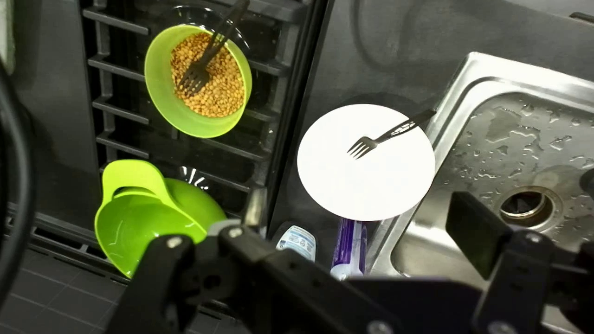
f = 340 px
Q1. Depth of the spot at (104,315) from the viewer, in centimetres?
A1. It's roughly 60.9 cm from the lens.

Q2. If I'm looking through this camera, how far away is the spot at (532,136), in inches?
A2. About 22.7 in from the camera.

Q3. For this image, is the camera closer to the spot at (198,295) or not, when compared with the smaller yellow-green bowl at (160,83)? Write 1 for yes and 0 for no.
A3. 1

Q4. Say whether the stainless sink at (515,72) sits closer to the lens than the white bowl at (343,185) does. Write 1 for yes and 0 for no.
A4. 1

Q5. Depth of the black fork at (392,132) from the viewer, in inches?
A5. Somewhere near 16.9 in.

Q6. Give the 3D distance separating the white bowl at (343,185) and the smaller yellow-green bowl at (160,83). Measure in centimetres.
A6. ~28.4 cm

